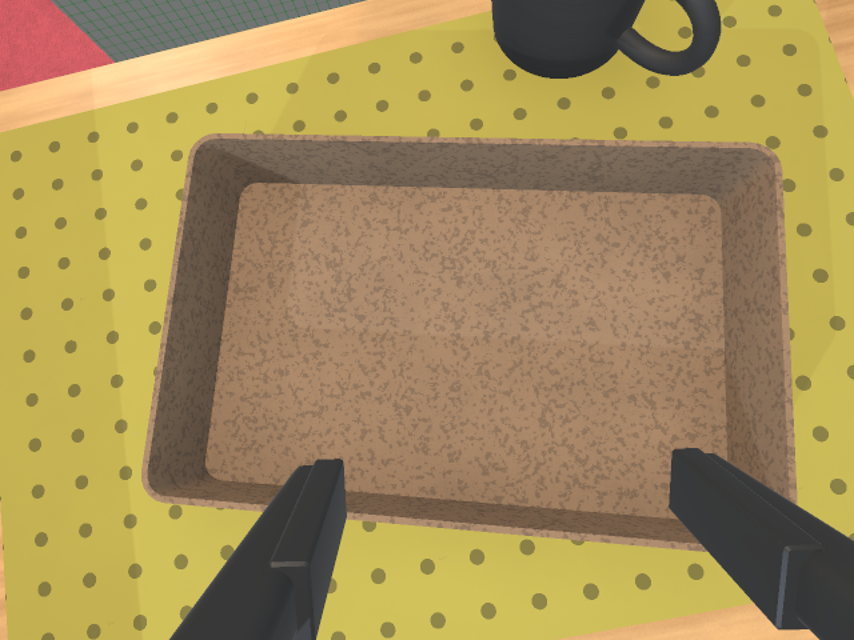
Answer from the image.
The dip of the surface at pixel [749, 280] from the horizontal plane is 90°.
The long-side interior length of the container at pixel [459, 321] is 23cm.
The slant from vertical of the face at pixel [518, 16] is 2°.
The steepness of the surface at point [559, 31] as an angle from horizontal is 88°.
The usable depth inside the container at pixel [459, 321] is 4cm.
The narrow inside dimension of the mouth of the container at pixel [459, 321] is 15cm.
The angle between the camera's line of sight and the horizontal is 79°.
